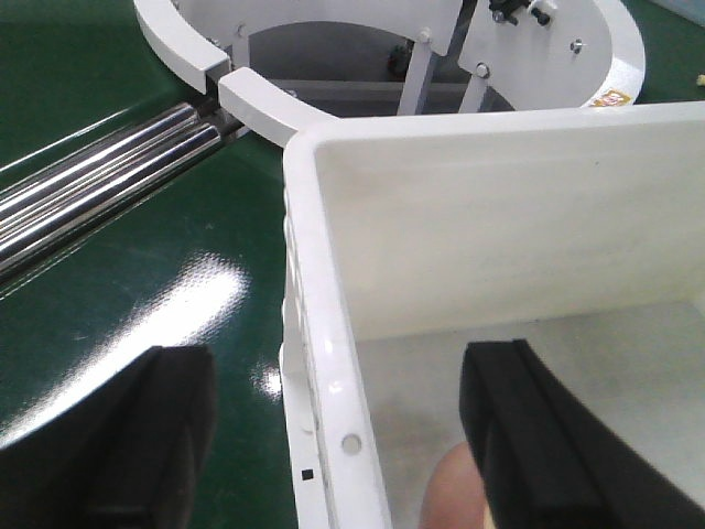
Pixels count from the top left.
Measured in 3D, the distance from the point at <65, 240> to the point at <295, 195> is 32 cm.
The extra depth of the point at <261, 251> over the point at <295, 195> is 25 cm.
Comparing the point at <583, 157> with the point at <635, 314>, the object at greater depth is the point at <635, 314>.
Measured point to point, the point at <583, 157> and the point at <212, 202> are 33 cm apart.
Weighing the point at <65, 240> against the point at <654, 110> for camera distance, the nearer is the point at <654, 110>.
